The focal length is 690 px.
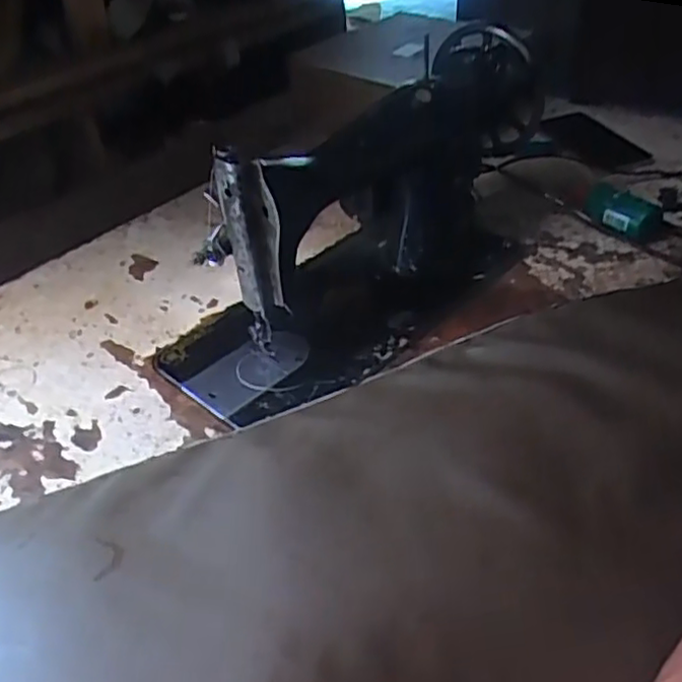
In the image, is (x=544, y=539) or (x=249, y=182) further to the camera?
(x=249, y=182)

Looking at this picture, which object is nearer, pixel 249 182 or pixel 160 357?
pixel 249 182

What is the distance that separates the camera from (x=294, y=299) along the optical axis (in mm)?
690

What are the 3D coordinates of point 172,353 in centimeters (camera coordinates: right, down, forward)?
(-15.8, 1.2, 64.7)

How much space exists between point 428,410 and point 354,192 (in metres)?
0.232

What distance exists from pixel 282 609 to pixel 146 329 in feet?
1.244

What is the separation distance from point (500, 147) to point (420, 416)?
395 mm

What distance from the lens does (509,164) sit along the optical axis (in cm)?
80.0

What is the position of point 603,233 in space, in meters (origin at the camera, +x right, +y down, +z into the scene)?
(0.286, -0.117, 0.752)

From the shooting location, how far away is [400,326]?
66.1 cm

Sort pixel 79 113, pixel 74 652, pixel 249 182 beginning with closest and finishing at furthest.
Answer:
pixel 74 652 < pixel 249 182 < pixel 79 113

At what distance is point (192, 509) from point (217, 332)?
0.827ft

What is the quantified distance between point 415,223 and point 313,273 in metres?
0.120

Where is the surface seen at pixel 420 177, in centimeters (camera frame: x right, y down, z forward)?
(7.7, -15.7, 66.4)

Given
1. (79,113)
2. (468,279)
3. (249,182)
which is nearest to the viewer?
(249,182)

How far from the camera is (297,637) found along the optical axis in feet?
1.215

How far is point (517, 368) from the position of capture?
1.798ft

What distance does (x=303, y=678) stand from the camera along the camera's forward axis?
358 millimetres

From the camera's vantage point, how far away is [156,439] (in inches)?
22.25

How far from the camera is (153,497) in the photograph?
46.8 cm

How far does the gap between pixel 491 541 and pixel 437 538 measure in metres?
0.035

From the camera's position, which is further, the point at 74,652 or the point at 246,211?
the point at 246,211

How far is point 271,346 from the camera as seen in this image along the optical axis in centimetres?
63.5
